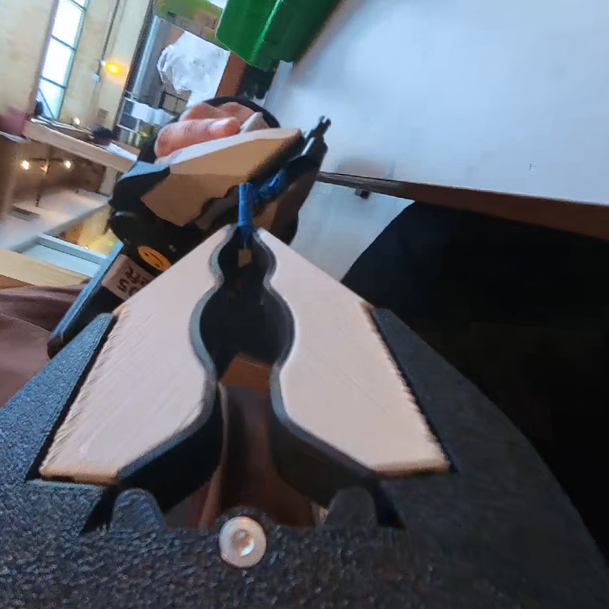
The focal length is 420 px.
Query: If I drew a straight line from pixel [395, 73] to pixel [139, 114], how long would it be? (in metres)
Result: 4.75
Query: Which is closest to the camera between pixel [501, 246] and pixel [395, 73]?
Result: pixel [395, 73]
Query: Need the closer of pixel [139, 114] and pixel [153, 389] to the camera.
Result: pixel [153, 389]
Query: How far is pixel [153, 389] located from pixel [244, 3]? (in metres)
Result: 0.58
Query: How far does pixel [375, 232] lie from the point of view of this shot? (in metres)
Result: 0.51
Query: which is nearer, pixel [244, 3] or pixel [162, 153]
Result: pixel [162, 153]
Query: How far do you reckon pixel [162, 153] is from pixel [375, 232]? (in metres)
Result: 0.33
